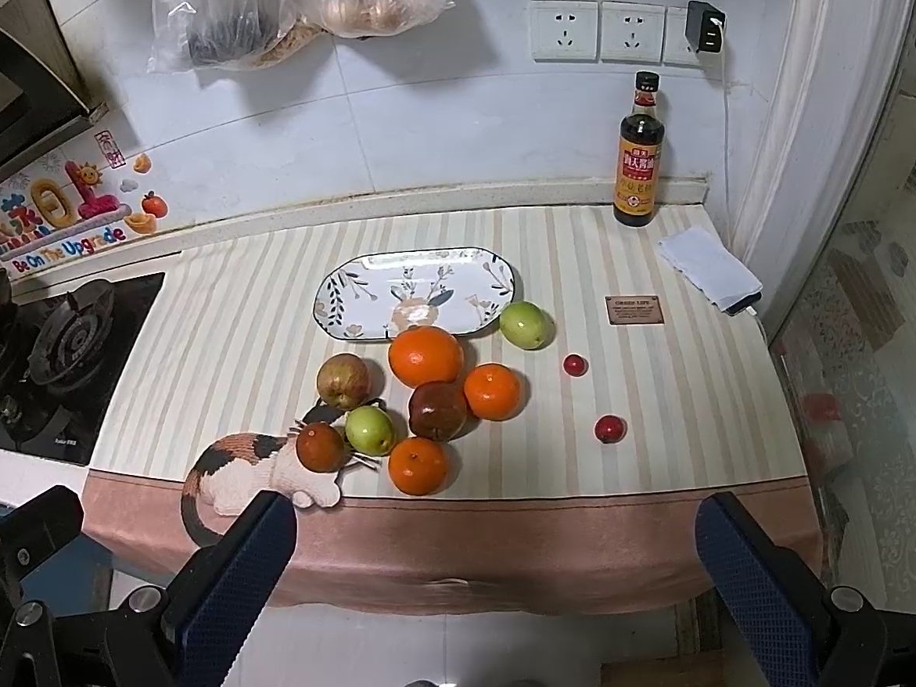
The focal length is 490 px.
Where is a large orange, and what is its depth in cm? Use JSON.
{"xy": [422, 353], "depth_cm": 53.4}
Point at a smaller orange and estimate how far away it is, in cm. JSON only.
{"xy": [491, 388], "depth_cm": 51.9}
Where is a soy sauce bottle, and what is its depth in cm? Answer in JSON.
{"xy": [639, 131], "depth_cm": 58.9}
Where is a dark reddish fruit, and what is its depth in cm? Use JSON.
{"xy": [608, 427], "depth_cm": 51.3}
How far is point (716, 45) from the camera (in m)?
0.47
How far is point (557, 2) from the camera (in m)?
0.49
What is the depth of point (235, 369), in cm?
61.9
